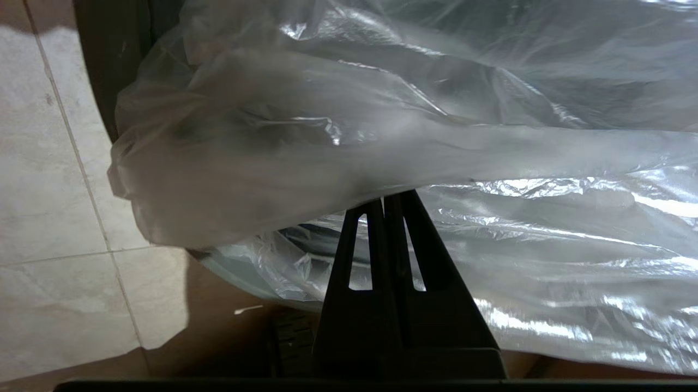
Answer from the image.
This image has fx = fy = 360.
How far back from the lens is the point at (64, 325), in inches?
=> Approximately 19.2 in.
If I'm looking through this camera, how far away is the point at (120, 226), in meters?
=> Somewhere near 0.435 m.
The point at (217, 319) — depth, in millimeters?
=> I'd estimate 582 mm.
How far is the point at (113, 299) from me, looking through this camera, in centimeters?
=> Depth: 49.1 cm.
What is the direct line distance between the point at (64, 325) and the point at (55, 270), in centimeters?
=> Looks like 10.4 cm.
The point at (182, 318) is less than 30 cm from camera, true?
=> no
